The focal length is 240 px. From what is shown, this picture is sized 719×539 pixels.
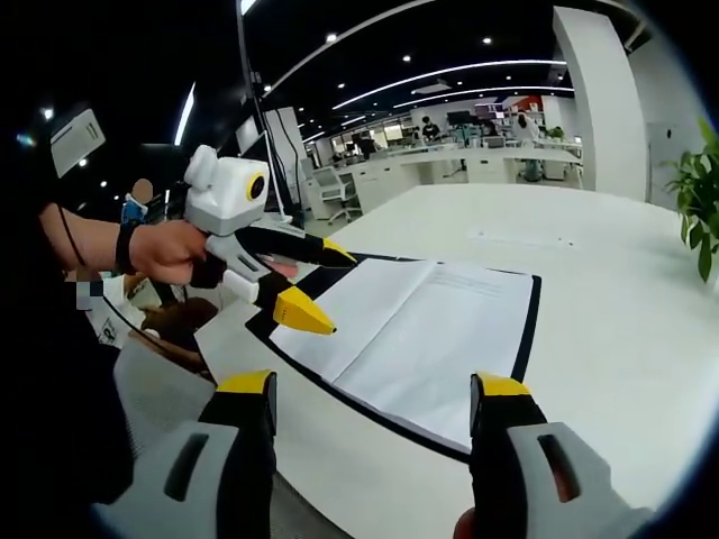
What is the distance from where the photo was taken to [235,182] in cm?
16.5

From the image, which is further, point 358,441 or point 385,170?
point 385,170

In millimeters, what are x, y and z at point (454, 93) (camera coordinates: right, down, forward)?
(2247, -4768, 4591)

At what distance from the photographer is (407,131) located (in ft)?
16.40

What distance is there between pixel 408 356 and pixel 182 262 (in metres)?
0.28

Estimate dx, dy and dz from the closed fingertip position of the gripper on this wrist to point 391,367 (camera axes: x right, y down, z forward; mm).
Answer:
(23, 49, 143)

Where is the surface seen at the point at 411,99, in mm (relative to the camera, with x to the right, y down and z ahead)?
(1102, -4518, 4812)

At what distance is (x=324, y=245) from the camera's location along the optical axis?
0.27 meters

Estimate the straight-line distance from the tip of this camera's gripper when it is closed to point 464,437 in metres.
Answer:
0.12

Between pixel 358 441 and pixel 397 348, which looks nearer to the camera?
pixel 358 441

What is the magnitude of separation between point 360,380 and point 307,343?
0.406 feet

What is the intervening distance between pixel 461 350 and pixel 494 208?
56.8 centimetres

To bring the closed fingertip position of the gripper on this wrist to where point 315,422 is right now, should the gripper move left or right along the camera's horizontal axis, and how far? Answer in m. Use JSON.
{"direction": "left", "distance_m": 0.066}

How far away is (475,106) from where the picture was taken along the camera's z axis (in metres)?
3.55

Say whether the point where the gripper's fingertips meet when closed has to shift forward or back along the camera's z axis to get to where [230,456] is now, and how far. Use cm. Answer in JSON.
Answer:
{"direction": "back", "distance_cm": 8.7}

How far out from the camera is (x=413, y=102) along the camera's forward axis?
16.001 ft

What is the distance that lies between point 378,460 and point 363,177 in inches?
117.46

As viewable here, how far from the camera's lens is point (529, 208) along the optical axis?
1.948ft

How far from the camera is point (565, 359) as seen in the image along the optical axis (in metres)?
0.20

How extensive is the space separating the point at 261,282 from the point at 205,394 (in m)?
0.28

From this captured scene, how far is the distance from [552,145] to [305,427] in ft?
16.54

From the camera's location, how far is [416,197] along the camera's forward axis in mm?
969

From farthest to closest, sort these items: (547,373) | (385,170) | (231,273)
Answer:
(385,170)
(547,373)
(231,273)

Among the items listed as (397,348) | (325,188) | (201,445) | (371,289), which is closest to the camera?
(201,445)

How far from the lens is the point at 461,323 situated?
29.7 cm

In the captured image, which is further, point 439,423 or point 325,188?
point 325,188

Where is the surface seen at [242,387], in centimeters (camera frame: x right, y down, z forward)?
(-4.8, 4.3, 7.4)
